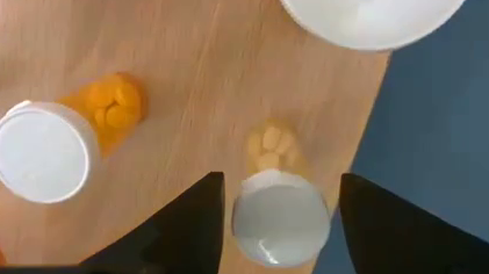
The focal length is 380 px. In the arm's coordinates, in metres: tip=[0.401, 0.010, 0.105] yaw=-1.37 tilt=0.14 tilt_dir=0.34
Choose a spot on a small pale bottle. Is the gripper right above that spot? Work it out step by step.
Small pale bottle: at (279, 217)
Where the gripper would land: (284, 188)
Error right in the picture ≈ -0.002 m
Error up in the picture ≈ -0.004 m
Picture right, in the arm's axes = (cos(yaw), sin(yaw)) = (cos(-1.37), sin(-1.37)) = (0.199, -0.980)
Picture up, in the arm's axes = (-sin(yaw), cos(yaw)) = (0.980, 0.199)
Move = error right * picture right + error up * picture up = -0.002 * (0.199, -0.980) + (-0.004) * (0.980, 0.199) = (-0.004, 0.001) m
New position = tip + move = (0.401, 0.010) + (-0.004, 0.001) = (0.397, 0.011) m
Length of the move = sqrt((-0.004)^2 + 0.001^2) = 0.004 m
Lined up (within 0.02 m)? 0.004 < 0.02, so yes
